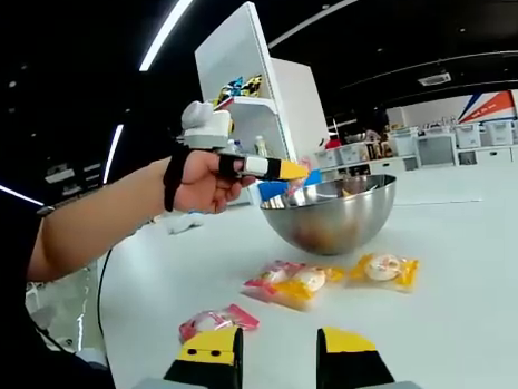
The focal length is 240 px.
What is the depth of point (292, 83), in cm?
307.8
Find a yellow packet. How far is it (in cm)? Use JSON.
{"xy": [391, 271], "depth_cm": 21.1}
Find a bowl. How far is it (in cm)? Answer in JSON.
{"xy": [329, 217], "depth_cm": 24.9}
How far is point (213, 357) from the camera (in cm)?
7.7
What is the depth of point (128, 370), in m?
0.151
